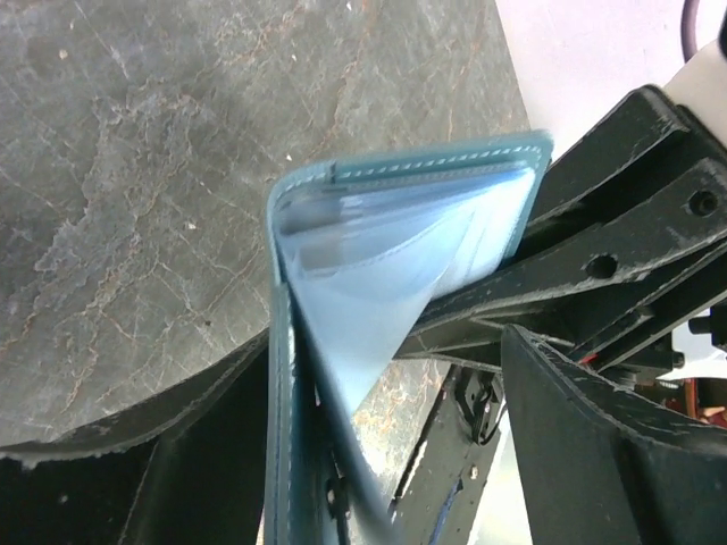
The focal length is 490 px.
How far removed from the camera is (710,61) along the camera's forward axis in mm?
150

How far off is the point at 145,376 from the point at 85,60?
0.121m

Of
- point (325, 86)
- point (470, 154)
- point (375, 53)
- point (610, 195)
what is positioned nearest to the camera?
point (470, 154)

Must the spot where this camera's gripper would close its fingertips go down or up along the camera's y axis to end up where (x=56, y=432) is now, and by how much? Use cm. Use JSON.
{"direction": "down", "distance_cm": 3.5}

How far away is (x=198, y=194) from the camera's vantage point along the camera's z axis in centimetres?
22.2

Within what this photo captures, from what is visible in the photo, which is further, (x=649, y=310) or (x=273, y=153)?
(x=273, y=153)

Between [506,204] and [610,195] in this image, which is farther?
[610,195]

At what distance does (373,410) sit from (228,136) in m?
0.184

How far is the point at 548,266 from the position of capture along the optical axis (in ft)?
0.501

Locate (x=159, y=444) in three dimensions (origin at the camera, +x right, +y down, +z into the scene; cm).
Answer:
(-2.8, 2.4, 7.0)

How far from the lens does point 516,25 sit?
55.5 centimetres

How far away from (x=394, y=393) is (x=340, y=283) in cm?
23.3

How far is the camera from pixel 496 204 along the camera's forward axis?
130 mm

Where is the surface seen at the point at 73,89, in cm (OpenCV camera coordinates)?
(-10.4, -6.6, 18.3)

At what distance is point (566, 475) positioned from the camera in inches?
3.40

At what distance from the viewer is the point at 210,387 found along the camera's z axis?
0.098m

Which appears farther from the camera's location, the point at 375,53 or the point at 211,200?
the point at 375,53

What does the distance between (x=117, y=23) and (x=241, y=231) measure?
0.096 meters

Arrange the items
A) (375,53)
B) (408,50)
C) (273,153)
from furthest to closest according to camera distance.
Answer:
(408,50), (375,53), (273,153)

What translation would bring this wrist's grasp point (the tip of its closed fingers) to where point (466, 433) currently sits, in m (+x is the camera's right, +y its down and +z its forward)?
(0.078, 0.117, 0.261)

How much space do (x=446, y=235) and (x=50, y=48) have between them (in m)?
0.155

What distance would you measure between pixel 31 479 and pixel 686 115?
0.184 meters

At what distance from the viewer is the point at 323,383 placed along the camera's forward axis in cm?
10.3

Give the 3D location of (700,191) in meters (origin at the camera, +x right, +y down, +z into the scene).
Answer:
(0.098, -0.024, 0.136)

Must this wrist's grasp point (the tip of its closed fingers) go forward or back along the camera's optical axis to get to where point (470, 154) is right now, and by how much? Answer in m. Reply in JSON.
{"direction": "back", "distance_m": 0.032}

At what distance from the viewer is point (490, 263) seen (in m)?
0.155

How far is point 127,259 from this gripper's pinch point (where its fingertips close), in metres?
0.113
